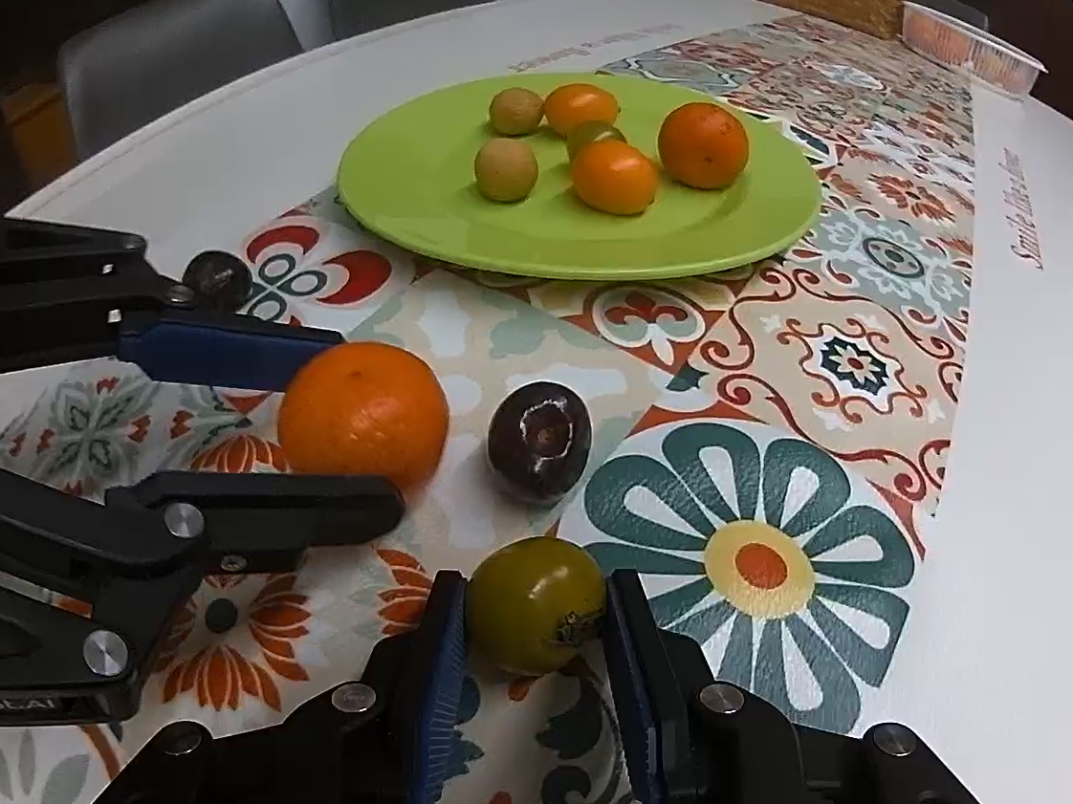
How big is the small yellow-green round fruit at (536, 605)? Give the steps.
Real size ≈ 2.5 cm
Edge pixels: (488, 557), (579, 648)
Apparent size = √((579 − 488)² + (648 − 557)²) = 129 px
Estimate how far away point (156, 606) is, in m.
0.075
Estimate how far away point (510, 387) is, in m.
0.176
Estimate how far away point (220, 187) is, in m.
0.280
